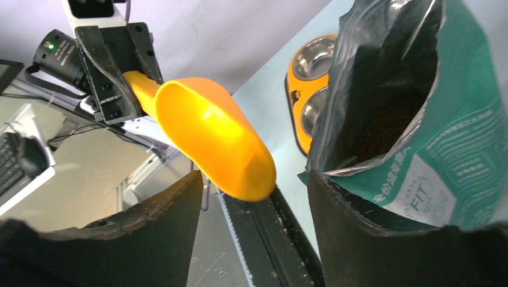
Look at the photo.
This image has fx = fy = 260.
1. How far should I advance the hand so its fingertips are level with the bag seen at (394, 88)?
170 millimetres
2. How far should I advance the hand so its fingertips are level with the scoop?
49 millimetres
3. Please check if the fingers are aligned to the scoop within 20 millimetres.
nope
